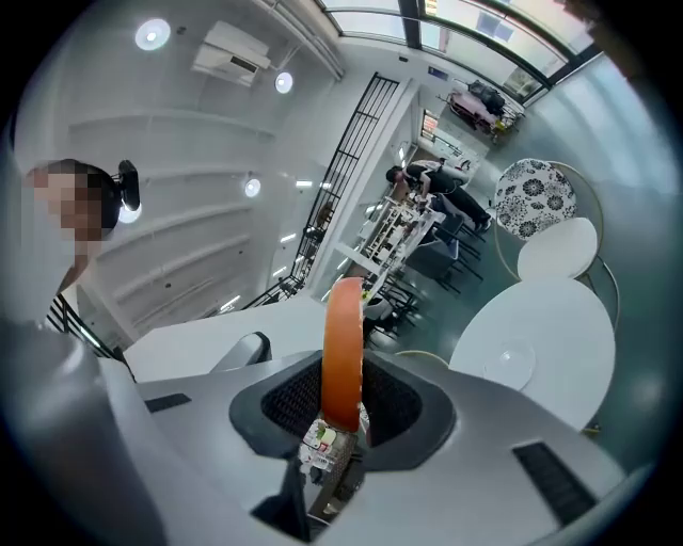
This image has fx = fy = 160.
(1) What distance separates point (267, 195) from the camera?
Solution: About 561.9 cm.
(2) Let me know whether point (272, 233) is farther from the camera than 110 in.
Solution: Yes.
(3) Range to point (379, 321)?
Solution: About 257.9 cm.
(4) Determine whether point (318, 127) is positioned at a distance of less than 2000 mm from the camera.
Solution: No.
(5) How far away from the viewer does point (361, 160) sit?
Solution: About 379.0 cm.
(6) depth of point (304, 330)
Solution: About 344.2 cm.
